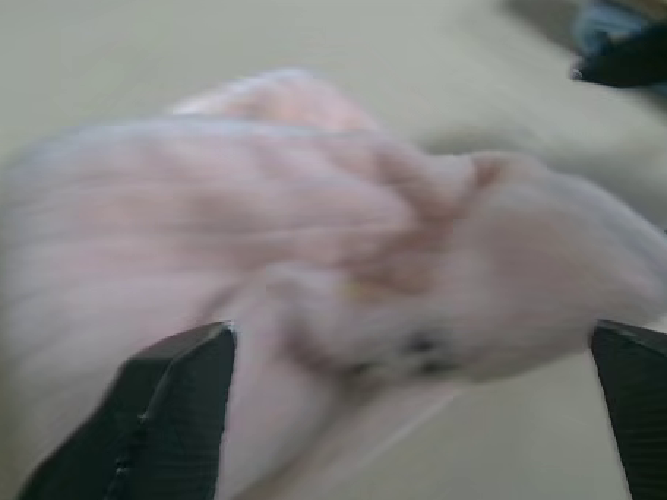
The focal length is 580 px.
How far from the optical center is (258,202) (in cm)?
15.1

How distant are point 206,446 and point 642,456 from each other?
2.56 inches

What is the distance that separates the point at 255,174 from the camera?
0.501 feet

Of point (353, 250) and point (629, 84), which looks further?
point (629, 84)

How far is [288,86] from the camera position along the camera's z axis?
0.699 ft

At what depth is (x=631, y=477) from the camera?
0.281ft

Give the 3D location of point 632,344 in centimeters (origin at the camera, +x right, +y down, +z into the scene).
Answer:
(4.7, 1.5, 8.7)

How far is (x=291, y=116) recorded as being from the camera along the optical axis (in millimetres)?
206

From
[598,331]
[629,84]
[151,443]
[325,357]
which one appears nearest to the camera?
[151,443]

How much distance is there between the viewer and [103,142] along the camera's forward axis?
0.481 feet

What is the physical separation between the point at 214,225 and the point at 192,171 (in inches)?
0.57

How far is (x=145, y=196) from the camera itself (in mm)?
144

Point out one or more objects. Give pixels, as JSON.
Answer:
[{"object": "towel", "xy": [331, 275]}]

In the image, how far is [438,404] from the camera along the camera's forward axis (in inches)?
6.31

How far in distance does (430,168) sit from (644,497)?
105 millimetres

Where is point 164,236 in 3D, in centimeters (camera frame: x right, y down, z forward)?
(-4.1, -0.3, 14.4)

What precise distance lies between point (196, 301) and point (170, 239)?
1.7 cm

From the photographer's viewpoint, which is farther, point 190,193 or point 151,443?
point 190,193
